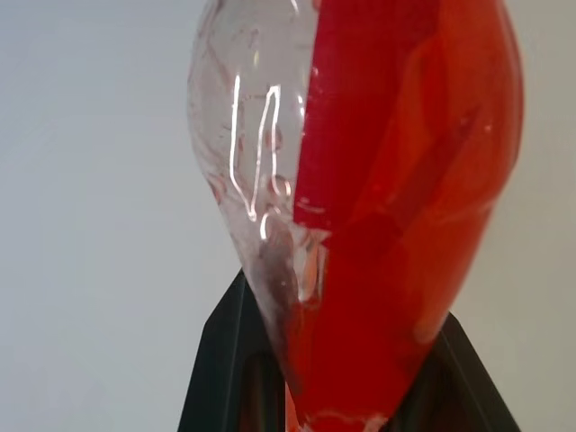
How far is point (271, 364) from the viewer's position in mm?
64

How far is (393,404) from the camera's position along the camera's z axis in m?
0.07

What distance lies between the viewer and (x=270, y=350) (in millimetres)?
64

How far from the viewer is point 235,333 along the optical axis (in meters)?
0.06

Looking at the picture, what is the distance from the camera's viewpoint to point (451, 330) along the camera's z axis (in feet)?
0.23

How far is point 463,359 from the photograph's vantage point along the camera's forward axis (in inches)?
2.56

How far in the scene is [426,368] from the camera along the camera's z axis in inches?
2.66

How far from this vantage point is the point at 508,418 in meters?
0.06

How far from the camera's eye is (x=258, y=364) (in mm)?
62
